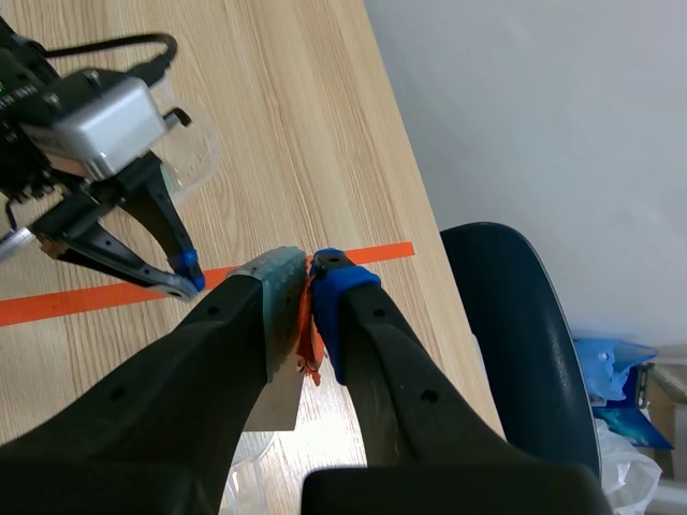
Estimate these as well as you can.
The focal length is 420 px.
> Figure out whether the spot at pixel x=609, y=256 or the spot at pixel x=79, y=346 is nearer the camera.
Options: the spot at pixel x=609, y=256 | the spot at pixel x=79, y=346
the spot at pixel x=79, y=346
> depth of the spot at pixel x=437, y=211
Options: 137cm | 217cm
137cm
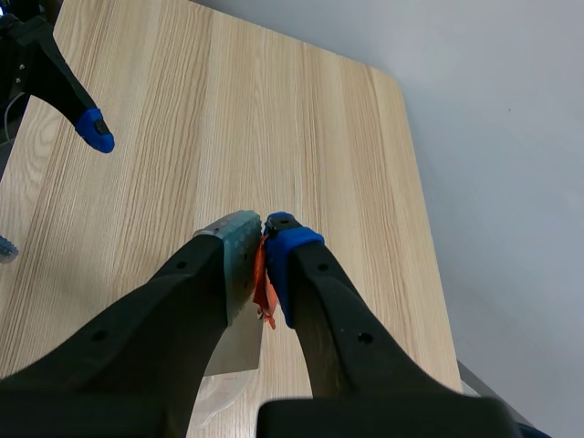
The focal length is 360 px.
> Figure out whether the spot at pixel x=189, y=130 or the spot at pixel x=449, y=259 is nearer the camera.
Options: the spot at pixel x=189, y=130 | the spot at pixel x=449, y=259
the spot at pixel x=189, y=130
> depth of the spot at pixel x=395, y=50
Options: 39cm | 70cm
70cm
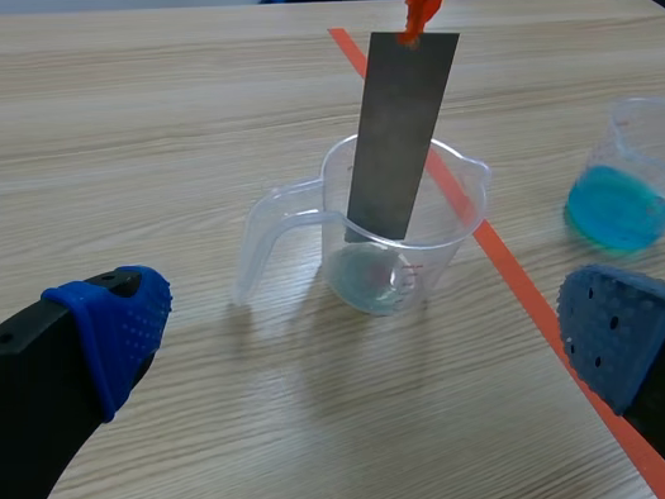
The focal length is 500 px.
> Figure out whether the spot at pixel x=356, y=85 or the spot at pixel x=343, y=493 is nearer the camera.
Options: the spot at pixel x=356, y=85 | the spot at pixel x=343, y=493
the spot at pixel x=343, y=493
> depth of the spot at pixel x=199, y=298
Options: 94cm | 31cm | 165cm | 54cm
31cm
